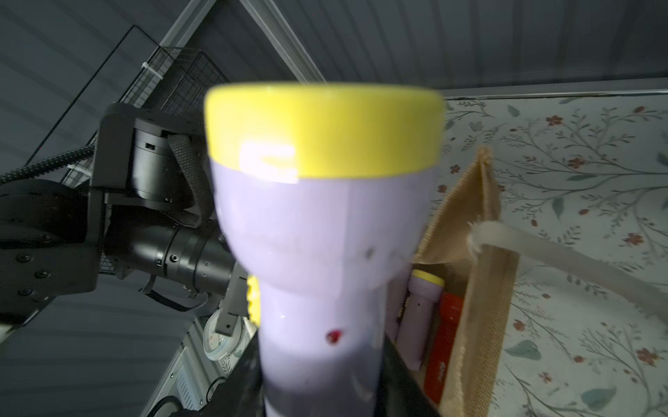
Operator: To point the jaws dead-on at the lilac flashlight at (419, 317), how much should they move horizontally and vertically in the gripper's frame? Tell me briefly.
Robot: You'd move 13.3 cm to the right and 19.2 cm down.
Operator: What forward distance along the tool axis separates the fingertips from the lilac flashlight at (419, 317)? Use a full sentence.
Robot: Along where the gripper points, the separation between its tips and the lilac flashlight at (419, 317) is 16.7 cm.
